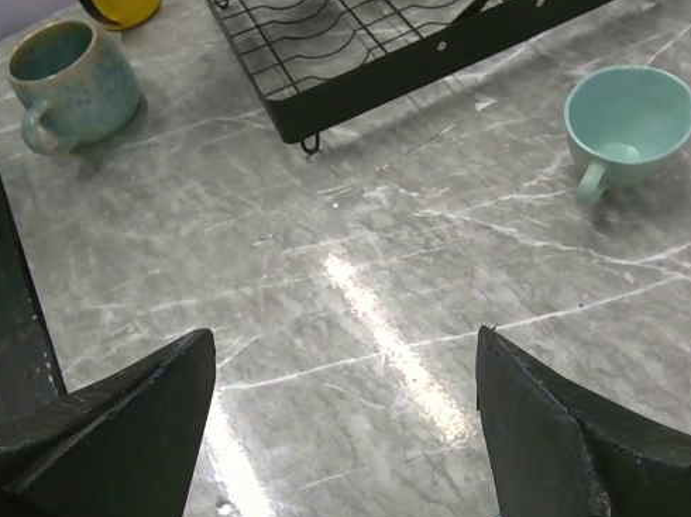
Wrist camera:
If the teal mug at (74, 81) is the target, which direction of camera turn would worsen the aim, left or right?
right
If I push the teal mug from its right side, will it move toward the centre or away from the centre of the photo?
away from the centre
